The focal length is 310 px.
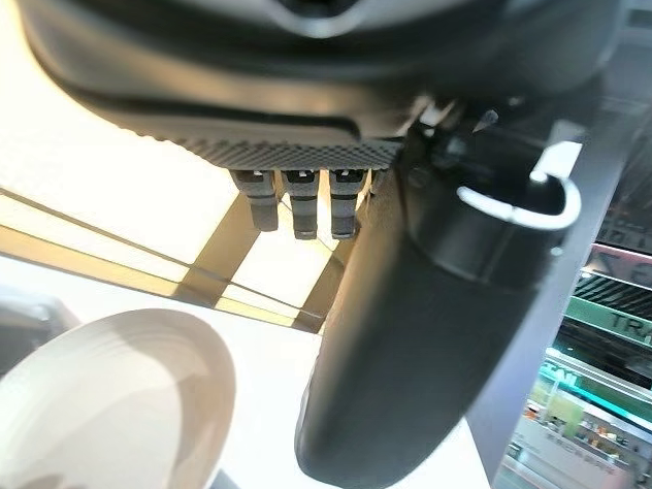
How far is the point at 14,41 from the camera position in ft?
1.25

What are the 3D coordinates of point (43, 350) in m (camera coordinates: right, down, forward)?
(-0.249, 0.094, 0.284)

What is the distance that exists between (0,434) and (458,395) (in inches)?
13.09

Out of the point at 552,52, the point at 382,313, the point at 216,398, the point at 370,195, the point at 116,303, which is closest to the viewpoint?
the point at 552,52

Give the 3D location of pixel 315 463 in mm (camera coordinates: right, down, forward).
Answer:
(-3, 64, 89)

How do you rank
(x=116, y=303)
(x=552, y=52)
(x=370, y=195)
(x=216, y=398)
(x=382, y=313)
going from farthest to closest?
(x=116, y=303) → (x=216, y=398) → (x=370, y=195) → (x=382, y=313) → (x=552, y=52)

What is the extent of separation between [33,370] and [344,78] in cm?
36.5

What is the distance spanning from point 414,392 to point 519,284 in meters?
0.03

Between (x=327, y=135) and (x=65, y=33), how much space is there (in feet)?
0.13

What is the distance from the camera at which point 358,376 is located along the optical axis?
2.84 inches

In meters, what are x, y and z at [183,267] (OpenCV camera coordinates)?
(-0.304, 0.050, 0.679)

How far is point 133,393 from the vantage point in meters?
0.27

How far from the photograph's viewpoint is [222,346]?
28.9 cm

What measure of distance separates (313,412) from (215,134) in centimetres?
7.4

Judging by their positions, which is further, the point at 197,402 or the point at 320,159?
the point at 197,402

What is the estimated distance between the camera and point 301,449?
93 millimetres

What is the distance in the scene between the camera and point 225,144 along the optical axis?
0.228 feet

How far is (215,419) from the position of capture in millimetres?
244

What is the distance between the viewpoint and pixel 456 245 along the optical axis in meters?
0.06

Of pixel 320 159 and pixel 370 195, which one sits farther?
pixel 370 195

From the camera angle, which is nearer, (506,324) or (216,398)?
(506,324)

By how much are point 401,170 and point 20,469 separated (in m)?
0.33

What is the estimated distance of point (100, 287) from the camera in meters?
0.43
